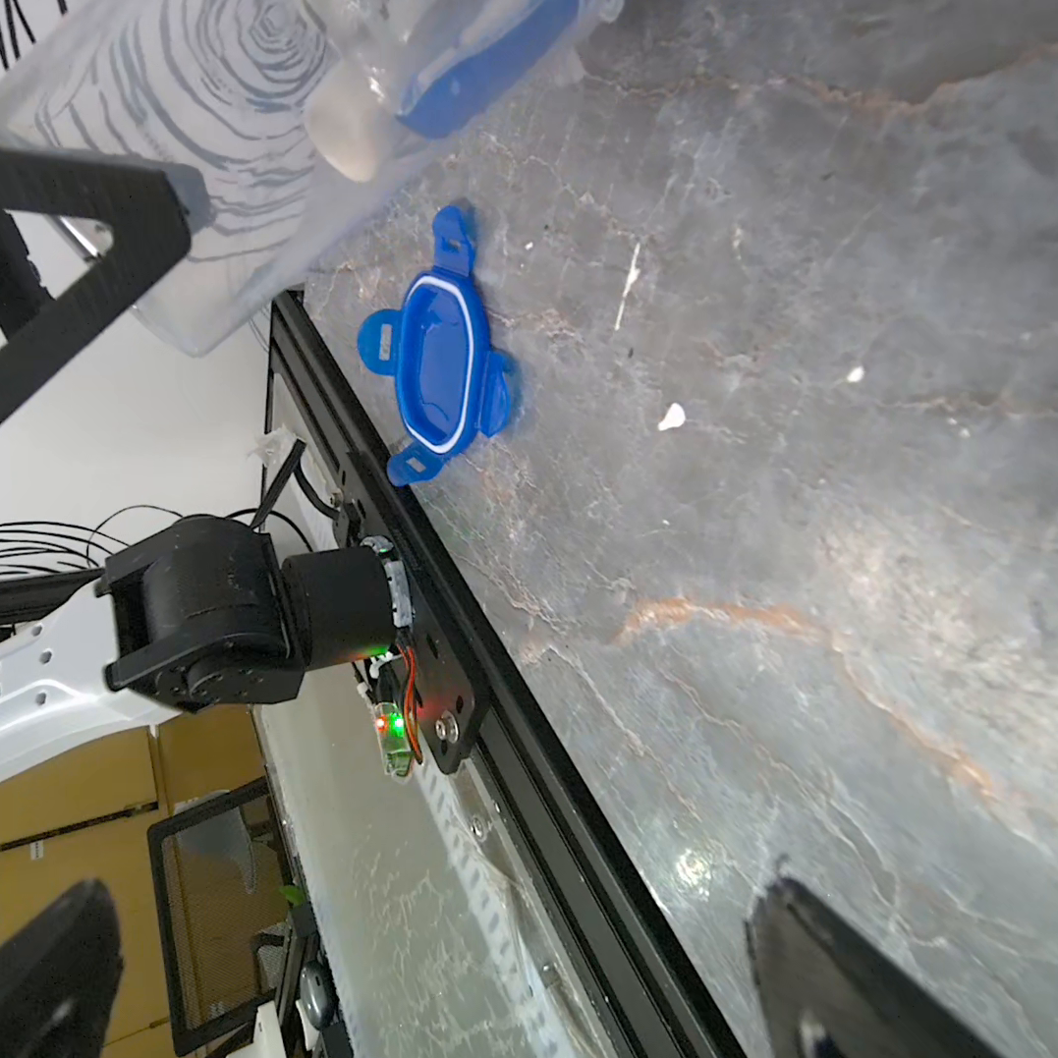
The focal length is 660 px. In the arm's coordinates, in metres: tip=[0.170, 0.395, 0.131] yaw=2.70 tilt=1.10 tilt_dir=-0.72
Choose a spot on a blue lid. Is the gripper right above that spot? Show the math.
Blue lid: at (428, 341)
Going straight down, the gripper lands at: (919, 721)
Offset right in the picture ≈ -0.240 m
Offset up in the picture ≈ 0.090 m
Picture right, in the arm's axes = (cos(yaw), sin(yaw)) = (cos(2.70), sin(2.70)) = (-0.904, 0.427)
Picture up, in the arm's axes = (-sin(yaw), cos(yaw)) = (-0.427, -0.904)
Move = offset right × picture right + offset up × picture up = -0.240 × (-0.904, 0.427) + 0.090 × (-0.427, -0.904) = (0.179, -0.184) m
Target = tip + move = (0.170, 0.395) + (0.179, -0.184) = (0.349, 0.211) m
Distance to move = √(0.179² + (-0.184)²) = 0.257 m
Lined up (within 0.02 m)? 0.257 ≥ 0.02, so no
